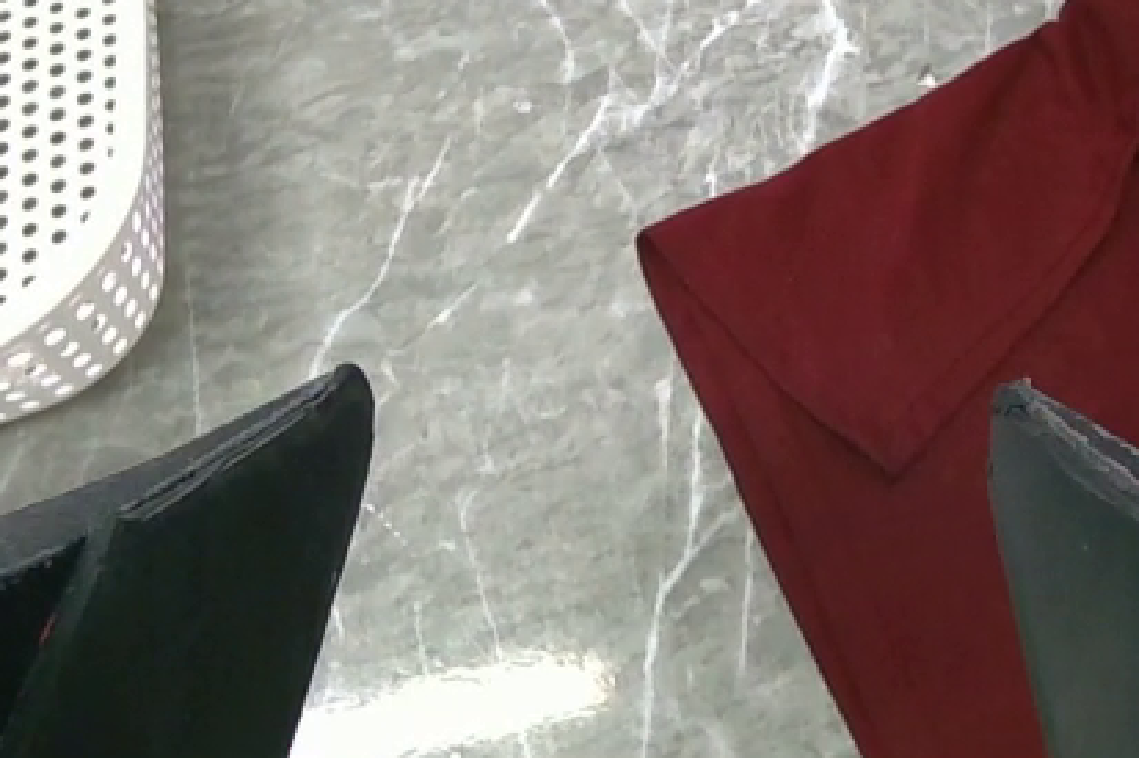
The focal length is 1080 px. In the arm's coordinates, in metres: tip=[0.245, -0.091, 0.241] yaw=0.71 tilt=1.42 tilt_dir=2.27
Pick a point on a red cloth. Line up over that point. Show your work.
Red cloth: pixel (1082, 221)
Where the gripper would land: (644, 697)
Error right in the image ≈ 0.168 m
Error up in the image ≈ 0.185 m
Image right, in the arm's axes = (cos(yaw), sin(yaw)) = (cos(0.71), sin(0.71)) = (0.758, 0.652)
Image up, in the arm's axes = (-sin(yaw), cos(yaw)) = (-0.652, 0.758)
Move = error right × image right + error up × image up = 0.168 × (0.758, 0.652) + 0.185 × (-0.652, 0.758) = (0.007, 0.250) m
Target = tip + move = (0.245, -0.091) + (0.007, 0.250) = (0.252, 0.159) m
Length of the move = √(0.007² + 0.250²) = 0.250 m
Lined up already (within 0.02 m)? 0.250 ≥ 0.02, so no
